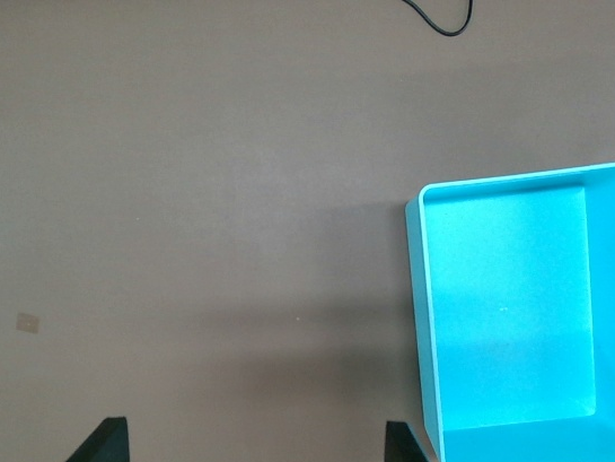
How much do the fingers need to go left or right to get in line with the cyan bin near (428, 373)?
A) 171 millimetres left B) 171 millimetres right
B
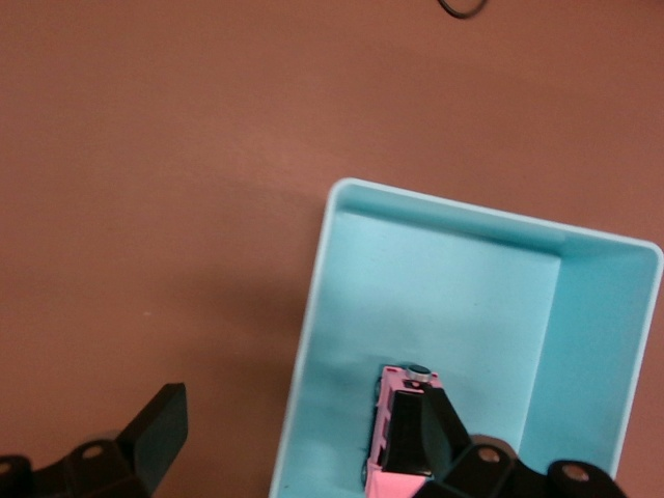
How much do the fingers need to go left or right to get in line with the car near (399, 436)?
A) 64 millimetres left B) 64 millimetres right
B
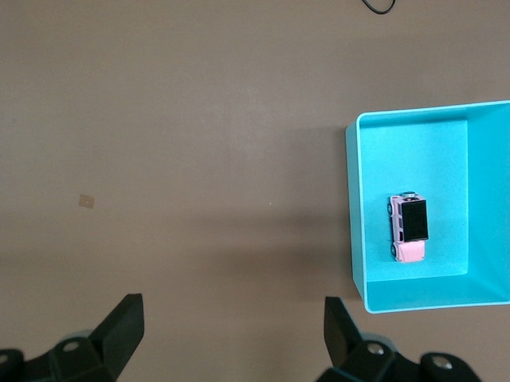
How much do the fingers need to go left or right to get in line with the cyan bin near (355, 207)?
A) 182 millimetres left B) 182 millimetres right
B
